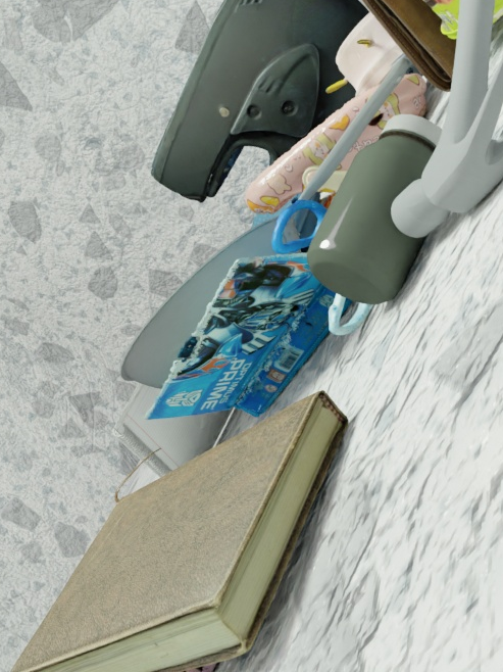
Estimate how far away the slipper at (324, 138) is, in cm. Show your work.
Edge pixels: (254, 212), (420, 75)
True size across the line of sight ~ 19.6 cm
Size in pixels = sqrt((420 - 254)**2 + (212 - 75)**2) = 215 px
Focal length ~ 940 px
Depth = focal length * true size / size in pixels = 940 * 19.6 / 215 = 85.7 cm
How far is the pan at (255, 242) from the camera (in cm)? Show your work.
Edge pixels: (421, 78), (127, 381)
True size across the line of sight ~ 35.4 cm
Size in pixels = sqrt((421 - 127)**2 + (381 - 78)**2) = 422 px
Depth = focal length * true size / size in pixels = 940 * 35.4 / 422 = 78.9 cm
